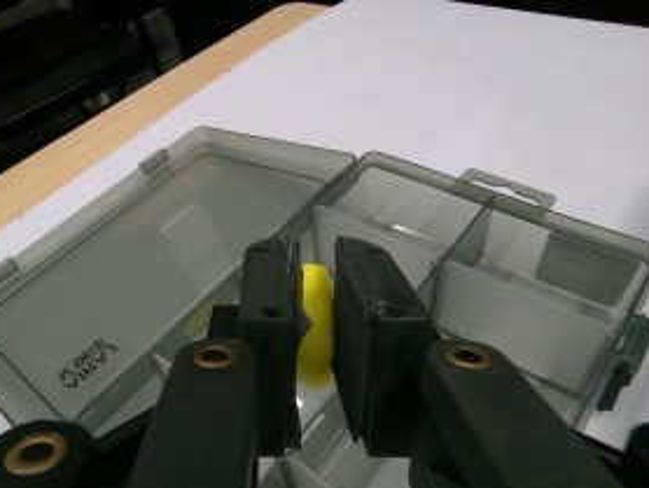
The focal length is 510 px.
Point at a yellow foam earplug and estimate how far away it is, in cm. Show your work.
Location: (316, 293)
Endpoints: (315, 265), (315, 386)
Size in pixels = 386 - 265 = 121 px
Real size ≈ 2.3 cm
Distance from the camera = focal length · real size / size in pixels = 510 · 2.3 / 121 = 9.7 cm
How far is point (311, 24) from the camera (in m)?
0.46
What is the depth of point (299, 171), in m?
0.29
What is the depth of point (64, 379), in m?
0.23
